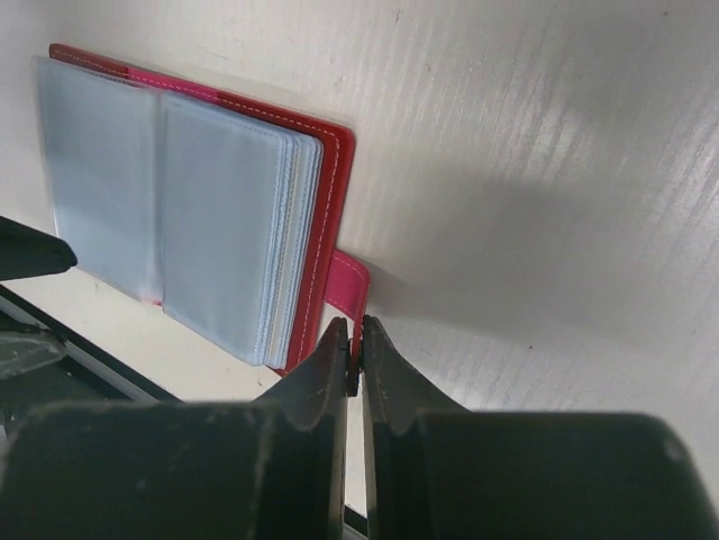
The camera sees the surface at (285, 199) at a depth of 147 millimeters.
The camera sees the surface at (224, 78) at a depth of 158 millimeters.
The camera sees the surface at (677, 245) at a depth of 109 millimeters.
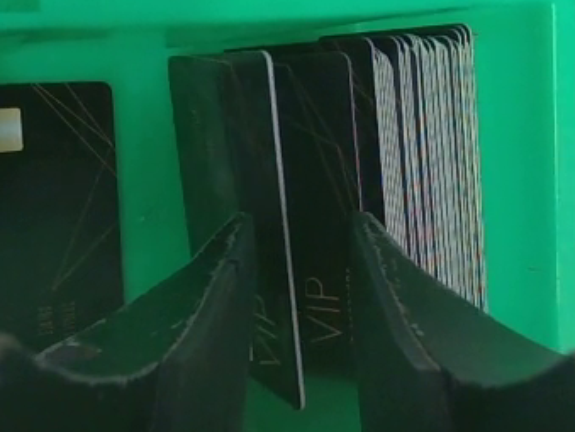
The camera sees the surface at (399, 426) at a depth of 82 millimeters.
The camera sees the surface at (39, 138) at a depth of 171 millimeters.
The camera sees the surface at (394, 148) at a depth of 163 millimeters.
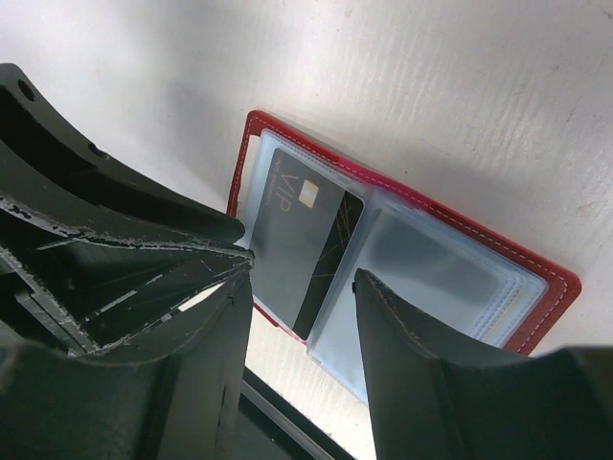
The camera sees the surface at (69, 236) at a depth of 125 millimeters.
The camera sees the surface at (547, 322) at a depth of 135 millimeters.
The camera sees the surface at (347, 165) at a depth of 165 millimeters.
